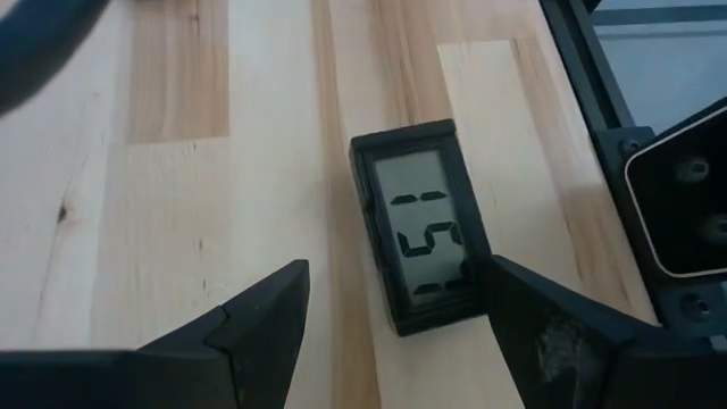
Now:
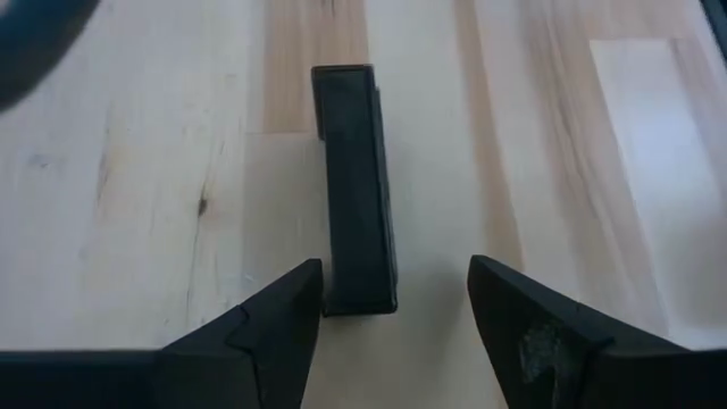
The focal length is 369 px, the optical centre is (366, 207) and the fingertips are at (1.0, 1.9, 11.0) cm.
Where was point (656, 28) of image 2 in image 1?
[499, 29]
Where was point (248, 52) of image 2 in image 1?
[116, 72]
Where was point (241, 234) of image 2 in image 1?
[97, 239]
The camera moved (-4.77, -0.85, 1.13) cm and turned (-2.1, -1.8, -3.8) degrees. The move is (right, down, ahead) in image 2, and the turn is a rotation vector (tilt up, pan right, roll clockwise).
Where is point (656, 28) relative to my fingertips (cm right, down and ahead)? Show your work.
In image 1: (499, 29)
Lens distortion: small
Corrected for the turn = (499, 29) rotated by (2.1, 1.8, 3.8) degrees = (527, 20)
Parallax in x = 527 − 656 = -129 px
Pixels from centre = 527 − 366 = 161 px
Depth = (focal length × move right − pixels from centre × move ahead) / parallax = (369 × (-4.77) − 161 × 1.13) / (-129) = (-1760.13 − 181.93) / (-129) = -1942.06 / (-129) = 15.1 cm
Right of the camera ≈ 12.1 cm
Down from the camera ≈ -7.4 cm
From the fingertips = (right, down, depth) − fingertips = (12.1, -7.4, 15.1) − (1.0, 1.9, 11.0) = (11.1, -9.3, 4.1) cm
Would closing now pinch that exact spot? no
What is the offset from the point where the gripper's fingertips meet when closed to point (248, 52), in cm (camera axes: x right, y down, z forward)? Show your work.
In image 1: (116, 72)
Lens distortion: small
Corrected for the turn = (116, 72) rotated by (2.1, 1.8, 3.8) degrees = (139, 43)
Parallax in x = 139 − 248 = -109 px
Pixels from centre = 139 − 366 = -227 px
Depth = (focal length × move right − pixels from centre × move ahead) / parallax = (369 × (-4.77) − (-227) × 1.13) / (-109) = (-1760.13 − (-256.51)) / (-109) = -1503.62 / (-109) = 13.8 cm
Right of the camera = (x − centre x) × depth / focal length = (248 − 366) × 13.8 / 369 = -4.4 cm
Down from the camera = (y − centre y) × depth / focal length = (52 − 207) × 13.8 / 369 = -5.8 cm
From the fingertips = (right, down, depth) − fingertips = (-4.4, -5.8, 13.8) − (1.0, 1.9, 11.0) = (-5.4, -7.7, 2.8) cm
Would closing now pinch that exact spot? no
